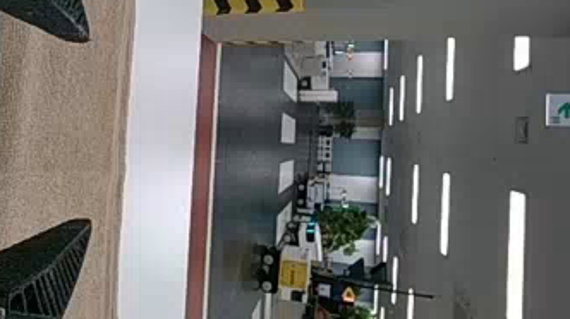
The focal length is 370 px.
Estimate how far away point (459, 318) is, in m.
4.909
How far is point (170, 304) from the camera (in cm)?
57.1
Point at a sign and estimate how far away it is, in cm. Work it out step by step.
Pixel: (567, 105)
Opposite edges: (568, 93), (568, 127)
Span in the image = 127 - 93 = 34 px
Real span ≈ 23.5 cm
Distance = focal length · real span / span in the image = 370 · 23.5 / 34 = 255.7 cm
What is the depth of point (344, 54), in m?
10.685
